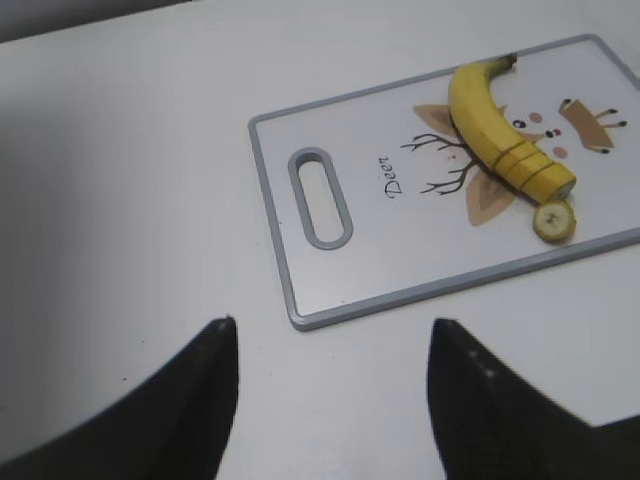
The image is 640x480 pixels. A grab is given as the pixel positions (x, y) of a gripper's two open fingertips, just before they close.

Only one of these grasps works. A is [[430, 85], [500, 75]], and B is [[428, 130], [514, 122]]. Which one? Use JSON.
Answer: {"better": "B", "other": "slips"}

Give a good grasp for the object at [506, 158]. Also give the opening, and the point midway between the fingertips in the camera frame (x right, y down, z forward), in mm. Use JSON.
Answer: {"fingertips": [[434, 148], [533, 135]], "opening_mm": 83, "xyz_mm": [139, -69, 421]}

